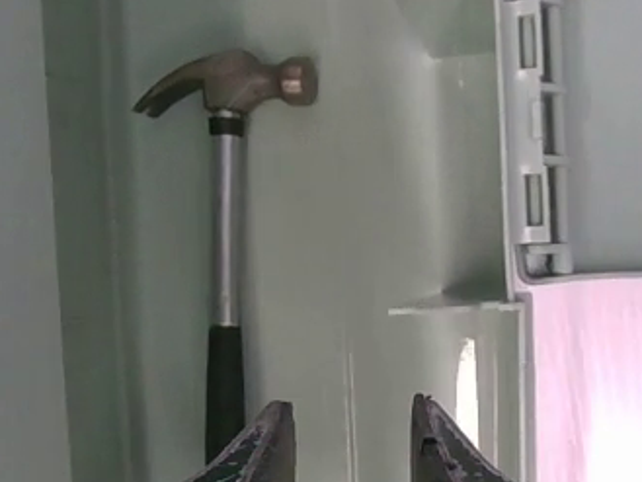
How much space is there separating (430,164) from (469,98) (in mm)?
31

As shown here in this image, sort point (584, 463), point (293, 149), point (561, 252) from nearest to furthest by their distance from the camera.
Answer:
point (561, 252) → point (584, 463) → point (293, 149)

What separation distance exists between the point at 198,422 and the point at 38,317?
0.455ft

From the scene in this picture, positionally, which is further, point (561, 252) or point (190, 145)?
point (190, 145)

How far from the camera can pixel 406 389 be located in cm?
32.3

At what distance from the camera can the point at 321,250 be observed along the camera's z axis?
33.6 centimetres

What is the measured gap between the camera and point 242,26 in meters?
0.350

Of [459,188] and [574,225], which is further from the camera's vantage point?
[459,188]

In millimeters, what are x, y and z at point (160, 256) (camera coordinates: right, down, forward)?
(-73, 8, 359)

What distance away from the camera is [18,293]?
22.3 centimetres

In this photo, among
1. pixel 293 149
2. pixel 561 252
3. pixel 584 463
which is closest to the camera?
pixel 561 252

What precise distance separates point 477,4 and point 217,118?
12.9cm

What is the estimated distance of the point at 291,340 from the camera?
1.112 feet

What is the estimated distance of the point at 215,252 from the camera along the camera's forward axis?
1.121ft

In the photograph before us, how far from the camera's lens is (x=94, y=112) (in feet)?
1.183

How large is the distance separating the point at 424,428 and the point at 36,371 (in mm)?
144

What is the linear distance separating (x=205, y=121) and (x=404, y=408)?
0.156 meters

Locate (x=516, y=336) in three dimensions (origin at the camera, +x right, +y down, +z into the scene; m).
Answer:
(0.054, 0.026, 0.207)

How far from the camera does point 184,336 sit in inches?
13.96

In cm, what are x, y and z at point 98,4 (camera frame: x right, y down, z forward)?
(-10.1, -10.7, 36.8)

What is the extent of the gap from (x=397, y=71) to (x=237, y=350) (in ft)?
0.455

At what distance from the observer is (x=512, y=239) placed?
0.674 ft

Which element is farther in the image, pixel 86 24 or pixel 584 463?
pixel 86 24
